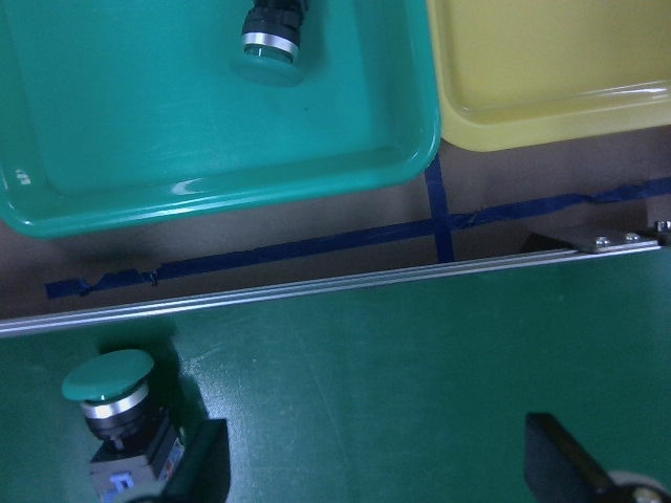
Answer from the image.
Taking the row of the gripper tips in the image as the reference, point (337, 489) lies below it.
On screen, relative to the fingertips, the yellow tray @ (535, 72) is higher.
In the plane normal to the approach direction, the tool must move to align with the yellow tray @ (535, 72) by 10 cm right and 15 cm up.
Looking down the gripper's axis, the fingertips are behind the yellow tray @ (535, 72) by 14 cm.
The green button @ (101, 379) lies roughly 14 cm from the fingertips.
